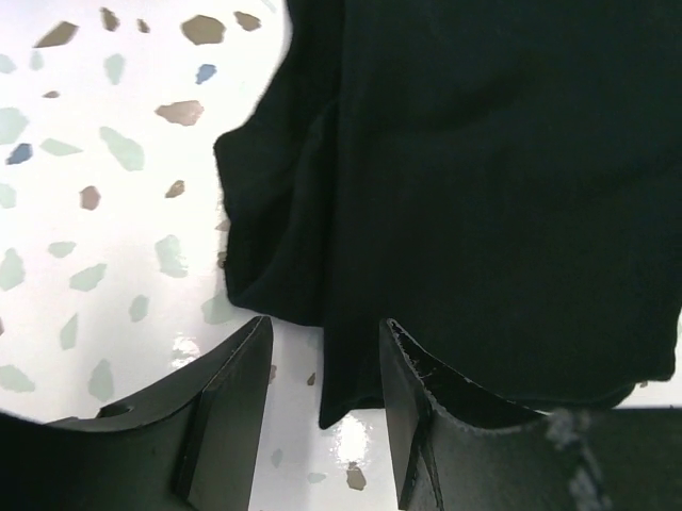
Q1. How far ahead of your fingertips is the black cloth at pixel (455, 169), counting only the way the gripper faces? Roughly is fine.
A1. 6cm

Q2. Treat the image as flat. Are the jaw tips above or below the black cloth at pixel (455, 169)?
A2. Below

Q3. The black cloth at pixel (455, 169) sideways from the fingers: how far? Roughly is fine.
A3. Right 5cm

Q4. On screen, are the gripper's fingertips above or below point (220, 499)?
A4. Above

